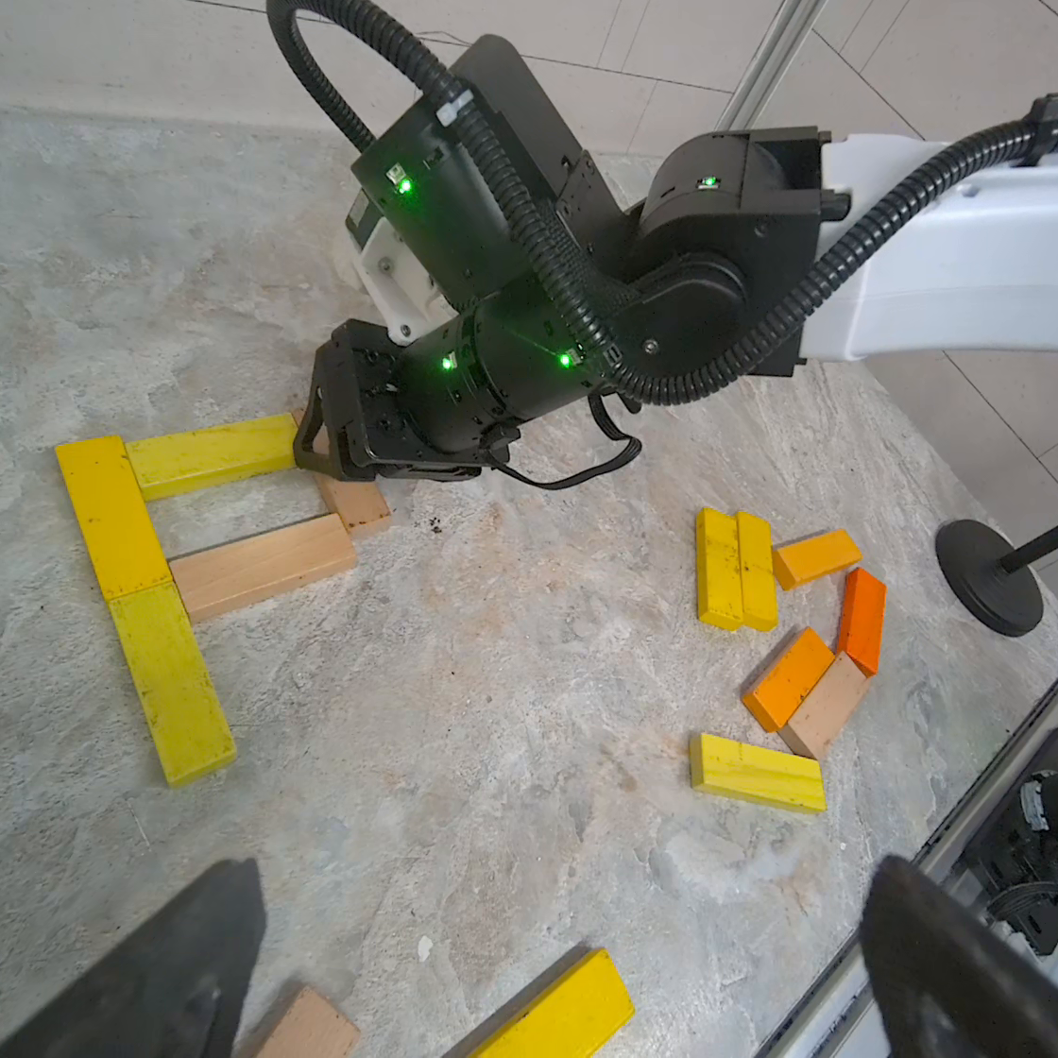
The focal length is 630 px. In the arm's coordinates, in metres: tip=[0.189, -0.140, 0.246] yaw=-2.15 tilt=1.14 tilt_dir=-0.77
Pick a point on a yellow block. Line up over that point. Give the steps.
Yellow block: at (194, 741)
Where the gripper would land: (355, 965)
Error right in the image ~ -0.085 m
Error up in the image ~ 0.076 m
Image right, in the arm's axes = (cos(yaw), sin(yaw)) = (cos(-2.15), sin(-2.15)) = (-0.547, -0.837)
Image up, in the arm's axes = (-sin(yaw), cos(yaw)) = (0.837, -0.547)
Move = error right * image right + error up * image up = -0.085 * (-0.547, -0.837) + 0.076 * (0.837, -0.547) = (0.110, 0.030) m
Target = tip + move = (0.189, -0.140) + (0.110, 0.030) = (0.299, -0.110) m
Length of the move = sqrt(0.110**2 + 0.030**2) = 0.114 m
Lined up to begin with (within 0.02 m)? 0.114 >= 0.02, so no
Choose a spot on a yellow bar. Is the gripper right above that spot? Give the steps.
Yellow bar: at (93, 461)
Where the gripper would land: (355, 965)
Error right in the image ~ -0.167 m
Error up in the image ~ 0.195 m
Image right, in the arm's axes = (cos(yaw), sin(yaw)) = (cos(-2.15), sin(-2.15)) = (-0.547, -0.837)
Image up, in the arm's axes = (-sin(yaw), cos(yaw)) = (0.837, -0.547)
Move = error right * image right + error up * image up = -0.167 * (-0.547, -0.837) + 0.195 * (0.837, -0.547) = (0.255, 0.033) m
Target = tip + move = (0.189, -0.140) + (0.255, 0.033) = (0.444, -0.107) m
Length of the move = sqrt(0.255**2 + 0.033**2) = 0.257 m
Lined up (within 0.02 m)? 0.257 >= 0.02, so no
